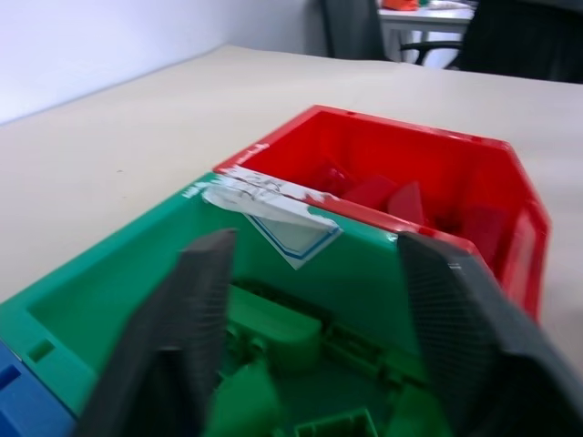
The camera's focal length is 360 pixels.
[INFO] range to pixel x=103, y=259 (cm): 14.8
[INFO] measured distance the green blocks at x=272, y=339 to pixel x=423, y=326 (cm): 9.6
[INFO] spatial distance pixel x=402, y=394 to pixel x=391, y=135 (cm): 16.8
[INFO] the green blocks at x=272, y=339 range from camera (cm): 16.6
